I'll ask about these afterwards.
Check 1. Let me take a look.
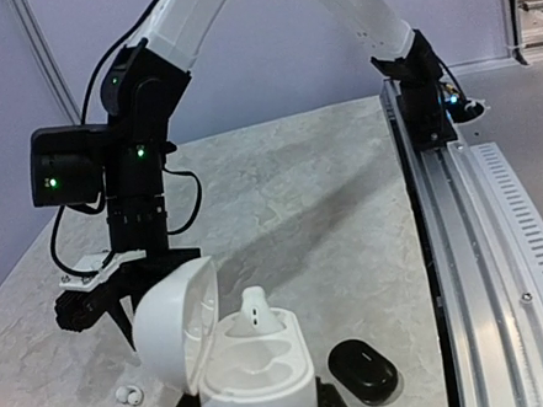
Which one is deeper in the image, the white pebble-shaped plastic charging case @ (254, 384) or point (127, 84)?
Point (127, 84)
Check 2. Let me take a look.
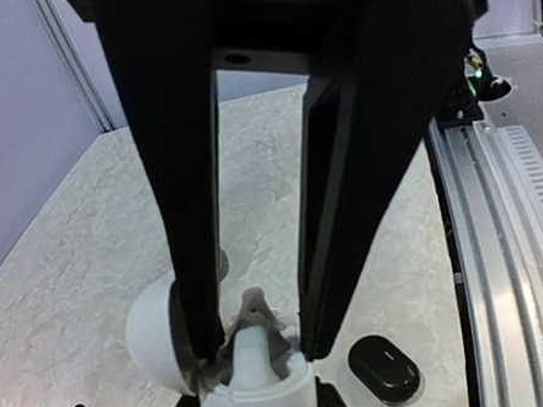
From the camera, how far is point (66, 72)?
87.9 cm
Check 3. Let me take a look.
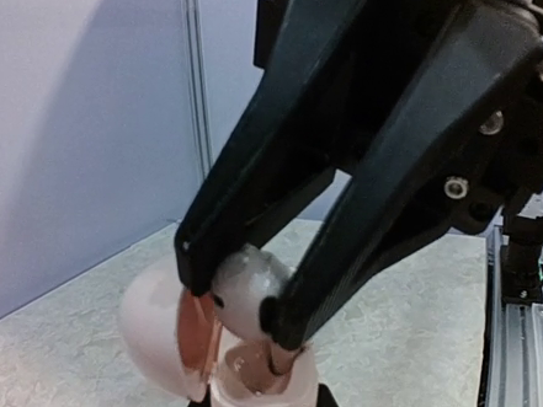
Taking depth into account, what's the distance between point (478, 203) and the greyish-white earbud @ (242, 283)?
8.3 cm
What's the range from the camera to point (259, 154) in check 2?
63.7 cm
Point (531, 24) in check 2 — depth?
66.8 cm
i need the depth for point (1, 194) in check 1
71.9 cm
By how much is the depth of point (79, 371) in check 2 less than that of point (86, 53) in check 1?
47.2 cm
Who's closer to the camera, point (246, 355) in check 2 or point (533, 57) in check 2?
Point (246, 355) in check 2
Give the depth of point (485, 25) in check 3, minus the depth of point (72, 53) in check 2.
-80.4 cm
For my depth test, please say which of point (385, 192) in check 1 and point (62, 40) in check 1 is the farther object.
Point (62, 40) in check 1
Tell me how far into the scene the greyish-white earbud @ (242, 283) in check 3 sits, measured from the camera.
6.7 cm
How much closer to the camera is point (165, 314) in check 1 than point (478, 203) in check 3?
3.4 cm
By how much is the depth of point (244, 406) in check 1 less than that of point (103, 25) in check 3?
69.5 cm
